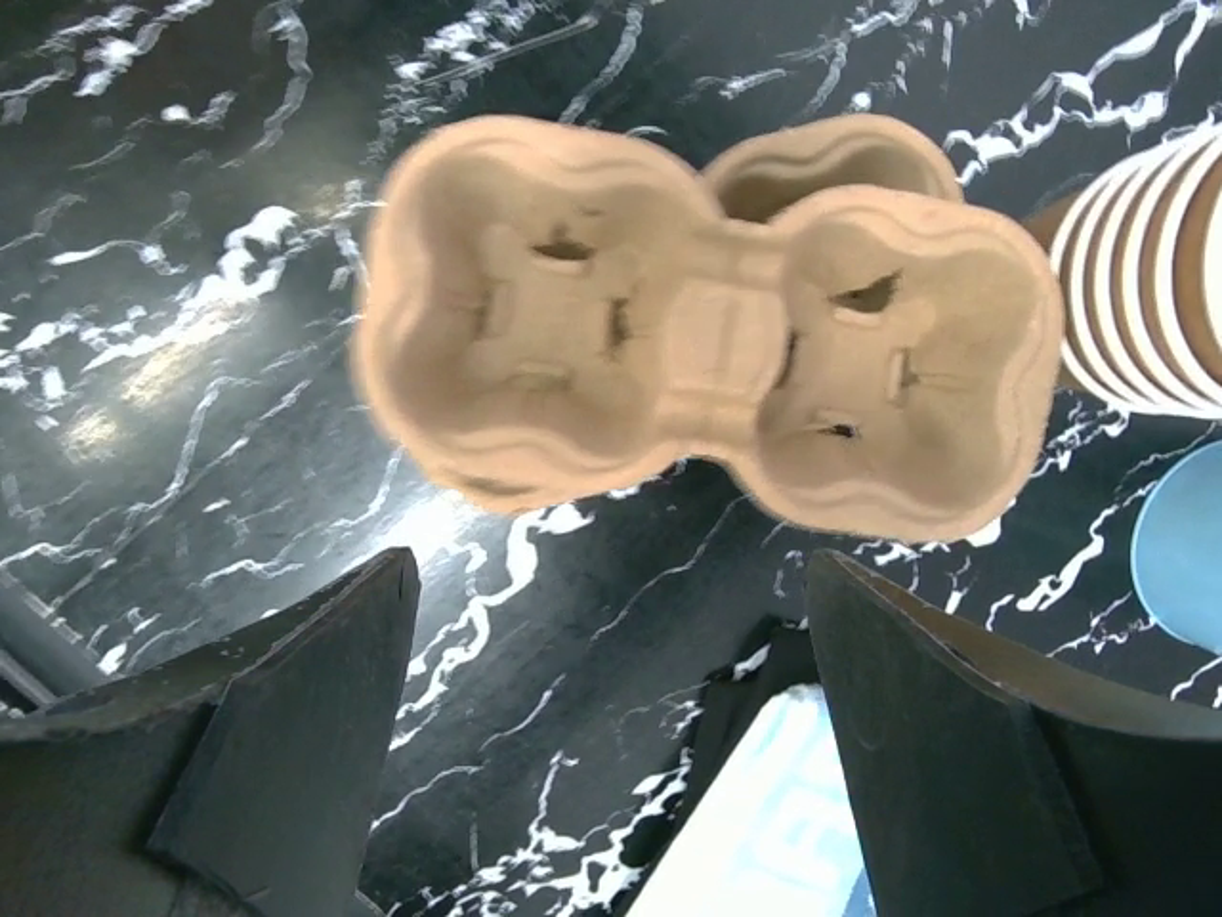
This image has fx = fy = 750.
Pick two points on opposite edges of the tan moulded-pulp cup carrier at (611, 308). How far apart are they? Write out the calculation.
True size ≈ 21.0 cm
Edges: (363, 291), (1058, 340)
Size in the image = √((1058 − 363)² + (340 − 291)²) = 697 px
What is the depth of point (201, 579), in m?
0.333
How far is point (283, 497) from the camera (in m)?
0.330
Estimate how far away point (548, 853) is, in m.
0.364
